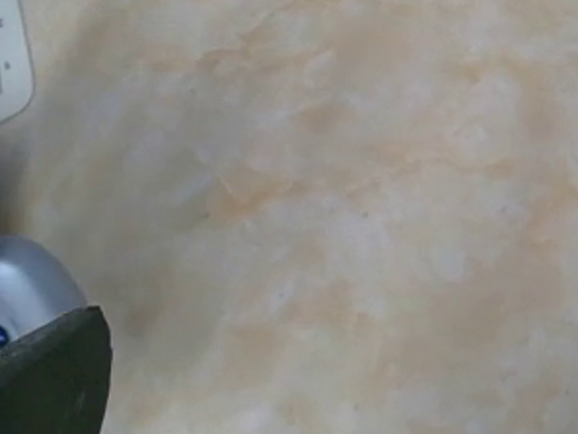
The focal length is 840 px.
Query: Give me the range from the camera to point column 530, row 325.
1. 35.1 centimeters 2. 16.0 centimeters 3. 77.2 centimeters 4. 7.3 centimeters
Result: 1
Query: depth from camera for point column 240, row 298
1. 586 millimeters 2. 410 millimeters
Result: 2
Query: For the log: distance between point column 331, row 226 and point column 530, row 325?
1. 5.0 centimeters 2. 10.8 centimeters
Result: 2
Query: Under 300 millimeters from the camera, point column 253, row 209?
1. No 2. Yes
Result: 1
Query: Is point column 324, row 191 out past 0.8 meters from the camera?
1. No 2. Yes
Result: 1
